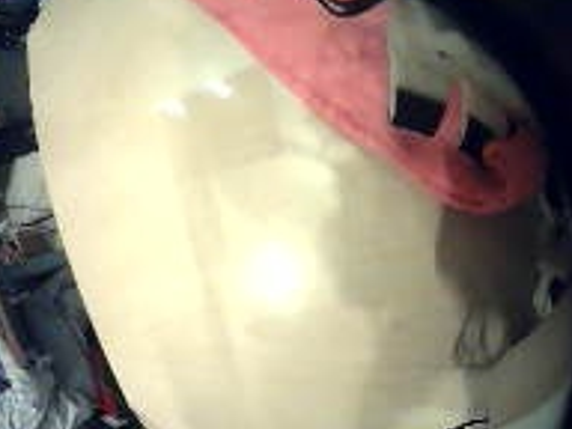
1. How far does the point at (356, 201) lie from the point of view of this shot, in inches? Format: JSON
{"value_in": 4.1}
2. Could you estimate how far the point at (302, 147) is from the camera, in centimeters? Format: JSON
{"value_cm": 10.8}
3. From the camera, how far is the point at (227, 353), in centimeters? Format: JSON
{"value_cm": 12.0}
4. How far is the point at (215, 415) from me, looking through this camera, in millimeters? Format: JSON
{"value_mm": 124}
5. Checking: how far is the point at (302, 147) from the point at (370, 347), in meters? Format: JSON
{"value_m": 0.096}
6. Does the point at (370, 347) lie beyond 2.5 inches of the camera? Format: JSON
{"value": true}
